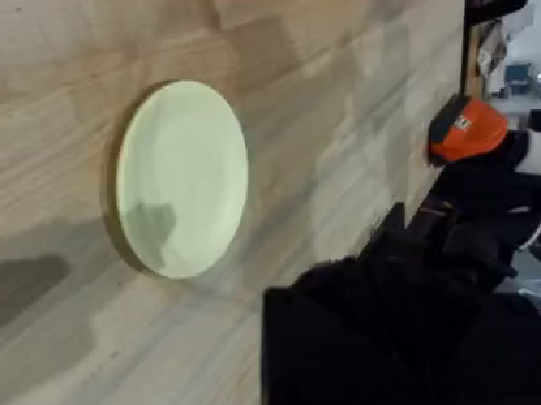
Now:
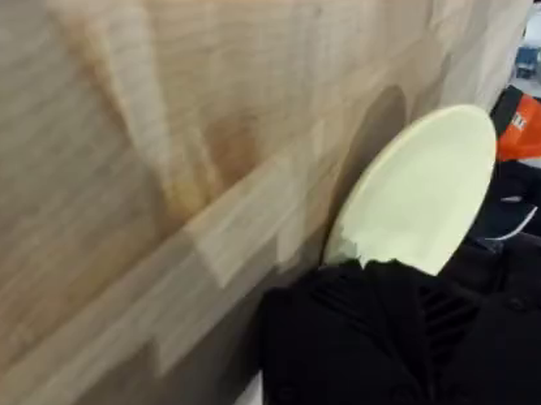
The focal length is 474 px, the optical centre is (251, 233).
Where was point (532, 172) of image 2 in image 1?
[532, 179]
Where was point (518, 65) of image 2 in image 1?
[509, 81]
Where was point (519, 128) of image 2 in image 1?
[463, 129]
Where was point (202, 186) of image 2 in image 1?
out of view
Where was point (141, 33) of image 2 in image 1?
out of view
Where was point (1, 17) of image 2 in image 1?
out of view
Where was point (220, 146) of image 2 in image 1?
out of view
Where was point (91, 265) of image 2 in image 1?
out of view
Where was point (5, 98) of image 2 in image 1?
out of view
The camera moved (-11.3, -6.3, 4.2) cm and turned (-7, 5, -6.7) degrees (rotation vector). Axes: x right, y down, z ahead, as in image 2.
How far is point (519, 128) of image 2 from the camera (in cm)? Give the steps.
In image 1: (463, 129)
Lens distortion: small
Without the rotation = (463, 129) rotated by (7, -5, 6.7) degrees = (435, 95)
Parallax in x = 435 - 519 = -84 px
Pixels from centre = 435 - 251 = 184 px
Depth = (focal length * move right - pixels from centre * move ahead) / parallax = (474 * (-11.3) - 184 * 4.2) / (-84) = (-5356.2 - 772.8) / (-84) = -6129 / (-84) = 73.0 cm
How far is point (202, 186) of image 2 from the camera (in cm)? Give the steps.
In image 1: out of view, so can't triangulate
Depth ~ 10.2 cm
